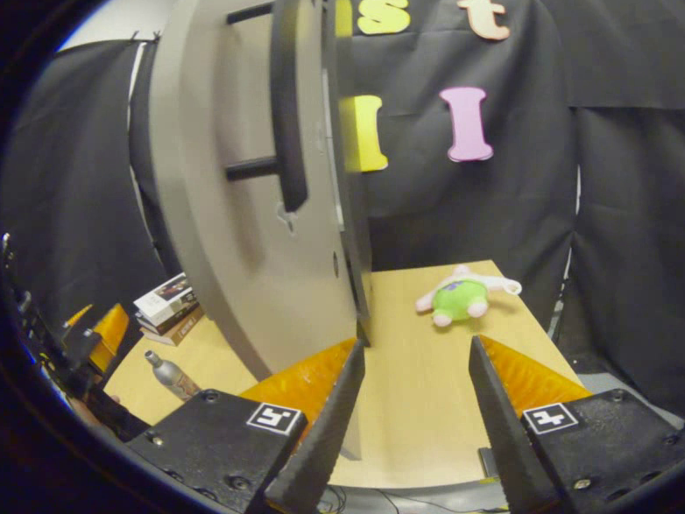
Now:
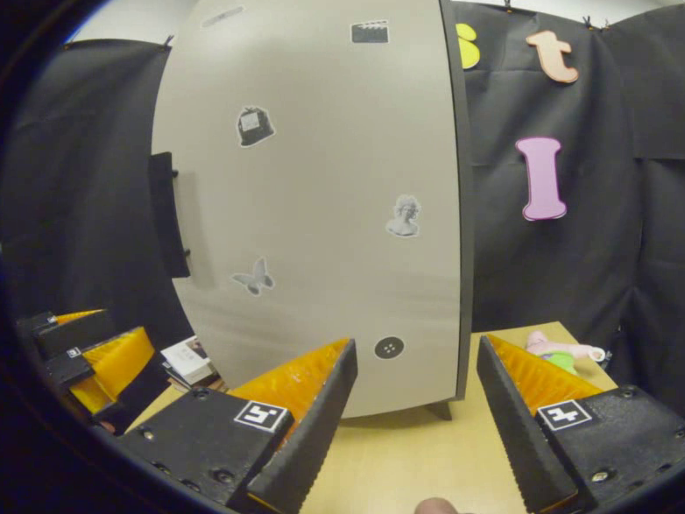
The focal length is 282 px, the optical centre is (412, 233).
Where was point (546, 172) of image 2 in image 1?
[470, 117]
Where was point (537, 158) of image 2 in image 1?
[461, 106]
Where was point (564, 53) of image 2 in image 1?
[497, 14]
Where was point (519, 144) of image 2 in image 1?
[442, 94]
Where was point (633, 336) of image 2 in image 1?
[581, 284]
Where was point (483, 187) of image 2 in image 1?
[410, 133]
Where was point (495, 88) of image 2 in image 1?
[423, 46]
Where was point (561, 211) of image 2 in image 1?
[486, 153]
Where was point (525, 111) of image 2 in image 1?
[451, 66]
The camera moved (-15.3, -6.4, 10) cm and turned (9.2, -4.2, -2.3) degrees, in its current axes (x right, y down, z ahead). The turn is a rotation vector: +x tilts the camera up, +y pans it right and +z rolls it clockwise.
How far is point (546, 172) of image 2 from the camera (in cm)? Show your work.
Same point in image 1: (470, 117)
Lens distortion: too large to triangulate
Depth ≈ 83.8 cm
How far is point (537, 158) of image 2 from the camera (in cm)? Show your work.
Same point in image 1: (461, 106)
Lens distortion: too large to triangulate
Depth ≈ 83.4 cm
